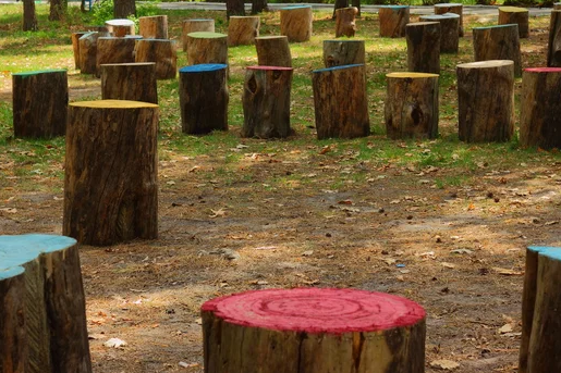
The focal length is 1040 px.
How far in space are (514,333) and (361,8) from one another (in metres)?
21.6

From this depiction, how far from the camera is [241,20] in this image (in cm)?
1987

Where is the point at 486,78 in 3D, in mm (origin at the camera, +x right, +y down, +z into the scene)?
(2056, -1077, 10421)

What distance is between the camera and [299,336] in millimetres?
3057

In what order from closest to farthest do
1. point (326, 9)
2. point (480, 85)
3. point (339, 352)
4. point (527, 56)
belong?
point (339, 352) < point (480, 85) < point (527, 56) < point (326, 9)

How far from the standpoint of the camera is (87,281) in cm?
635

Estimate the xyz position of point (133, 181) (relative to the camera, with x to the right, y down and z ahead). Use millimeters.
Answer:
(-983, -36, 6952)

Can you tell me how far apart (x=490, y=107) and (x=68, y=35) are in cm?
1424

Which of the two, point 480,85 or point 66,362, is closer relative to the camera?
point 66,362

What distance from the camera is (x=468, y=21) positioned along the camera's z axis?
851 inches

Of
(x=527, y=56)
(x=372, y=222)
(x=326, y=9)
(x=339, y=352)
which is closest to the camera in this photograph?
(x=339, y=352)

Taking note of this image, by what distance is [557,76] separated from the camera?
31.4ft

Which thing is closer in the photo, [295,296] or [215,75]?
[295,296]

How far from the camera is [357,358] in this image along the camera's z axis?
3.09 metres

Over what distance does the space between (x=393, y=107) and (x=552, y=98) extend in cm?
189

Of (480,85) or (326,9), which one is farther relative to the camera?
(326,9)

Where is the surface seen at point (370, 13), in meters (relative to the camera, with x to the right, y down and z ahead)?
(2.15, -4.12, 24.79)

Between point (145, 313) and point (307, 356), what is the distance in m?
2.78

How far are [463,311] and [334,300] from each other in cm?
246

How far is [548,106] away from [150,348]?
5.78m

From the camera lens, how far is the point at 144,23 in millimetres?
19137

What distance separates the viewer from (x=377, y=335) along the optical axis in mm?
3096

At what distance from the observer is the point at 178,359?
16.4 ft
